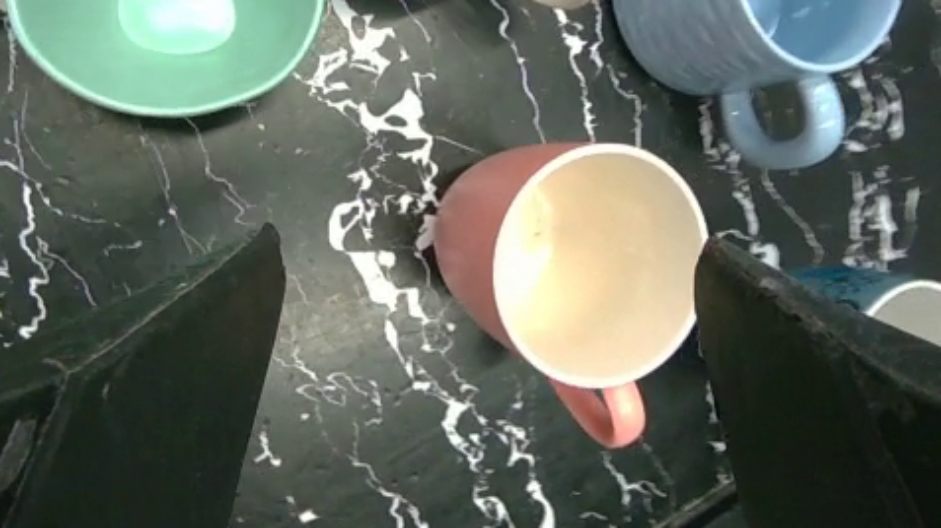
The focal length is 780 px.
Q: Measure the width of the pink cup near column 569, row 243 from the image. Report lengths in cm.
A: About 9 cm, judging by the image.
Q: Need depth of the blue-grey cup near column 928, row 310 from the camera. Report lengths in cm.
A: Roughly 32 cm.
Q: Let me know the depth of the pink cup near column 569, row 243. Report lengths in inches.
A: Roughly 13 in from the viewpoint.
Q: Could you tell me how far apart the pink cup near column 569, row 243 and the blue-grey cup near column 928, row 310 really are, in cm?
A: My estimate is 15 cm.
